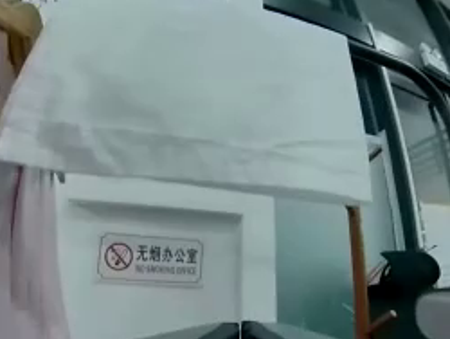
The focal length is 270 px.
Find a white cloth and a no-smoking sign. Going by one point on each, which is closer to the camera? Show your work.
White cloth: pixel (188, 94), depth ≈ 27.6 cm
No-smoking sign: pixel (152, 256), depth ≈ 62.7 cm
Depths: 27.6 < 62.7
Closer to the camera: white cloth
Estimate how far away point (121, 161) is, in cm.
24.4
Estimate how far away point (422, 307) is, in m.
0.117
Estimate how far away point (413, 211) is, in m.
1.287
